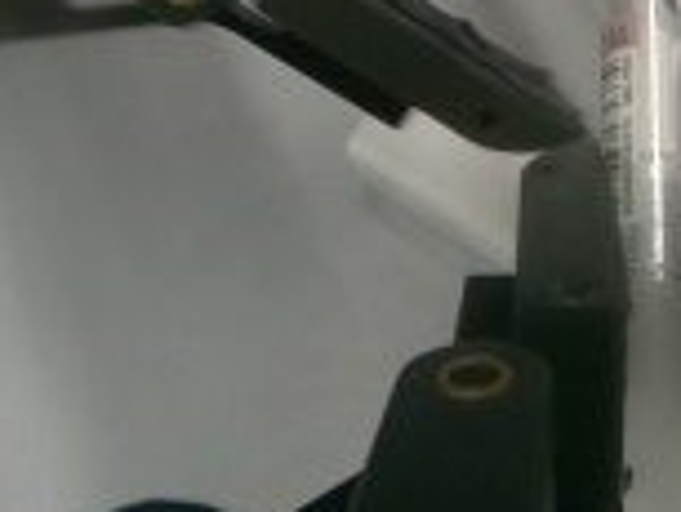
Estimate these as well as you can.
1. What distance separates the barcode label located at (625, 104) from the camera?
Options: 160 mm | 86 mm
86 mm
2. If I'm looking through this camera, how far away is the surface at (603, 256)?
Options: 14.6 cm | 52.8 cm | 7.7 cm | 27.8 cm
7.7 cm
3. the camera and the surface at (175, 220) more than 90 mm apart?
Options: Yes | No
Yes
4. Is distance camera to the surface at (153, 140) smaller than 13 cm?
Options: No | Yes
No
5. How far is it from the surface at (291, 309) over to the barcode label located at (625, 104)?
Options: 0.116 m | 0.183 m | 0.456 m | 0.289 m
0.116 m
